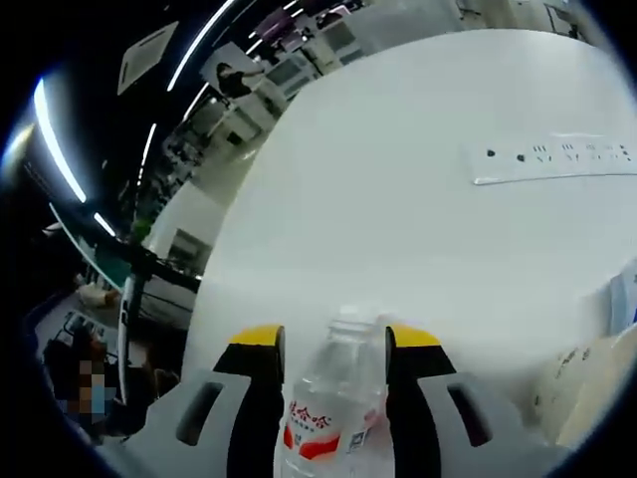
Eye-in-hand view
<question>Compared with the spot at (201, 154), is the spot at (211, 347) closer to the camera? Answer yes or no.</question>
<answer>yes</answer>
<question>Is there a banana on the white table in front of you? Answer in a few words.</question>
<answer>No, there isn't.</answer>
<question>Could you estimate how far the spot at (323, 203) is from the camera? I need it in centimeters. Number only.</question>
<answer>26.0</answer>
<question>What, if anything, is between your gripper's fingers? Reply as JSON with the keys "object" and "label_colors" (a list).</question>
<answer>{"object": "clear plastic bottle", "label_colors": ["red", "white"]}</answer>
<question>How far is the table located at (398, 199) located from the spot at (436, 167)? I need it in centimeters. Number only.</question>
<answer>5.4</answer>
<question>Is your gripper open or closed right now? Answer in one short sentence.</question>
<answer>My gripper is partly open, with a gap between its two fingers.</answer>
